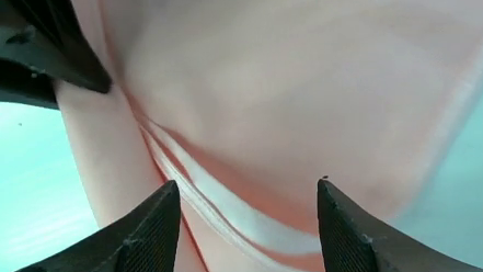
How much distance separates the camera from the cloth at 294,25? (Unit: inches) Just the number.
8
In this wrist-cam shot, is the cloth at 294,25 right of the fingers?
yes
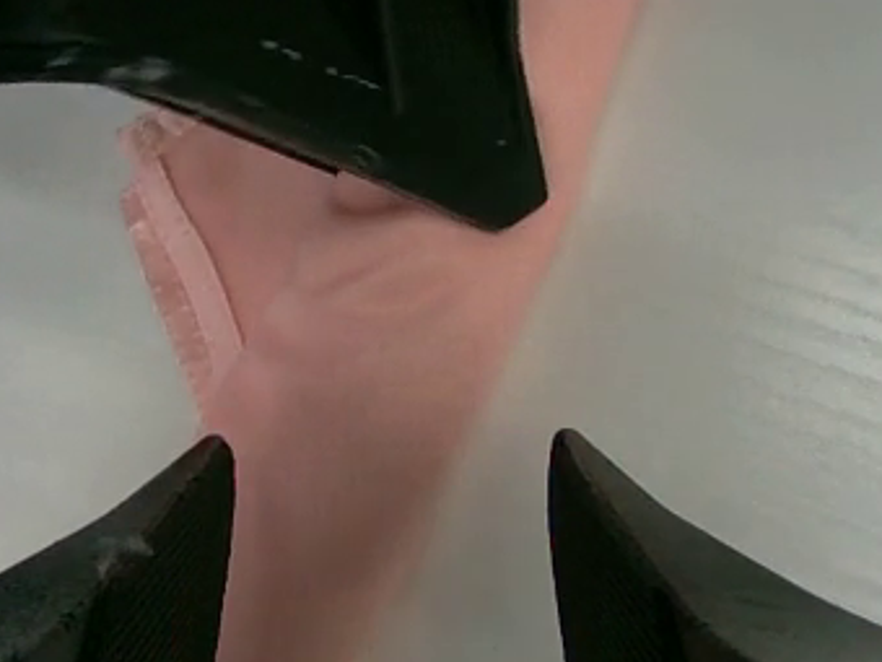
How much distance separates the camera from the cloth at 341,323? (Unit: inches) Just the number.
7
